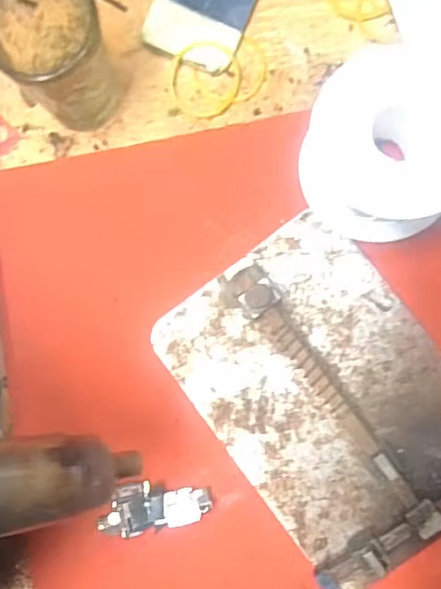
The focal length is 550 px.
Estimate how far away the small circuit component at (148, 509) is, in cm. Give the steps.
Edge pixels: (97, 522), (212, 497)
Physical span ≈ 4.3 cm
Apparent span = √((212 - 97)² + (522 - 497)²) = 118 px
Distance from the camera = focal length · physical span / apparent span = 550 · 4.3 / 118 = 20.0 cm
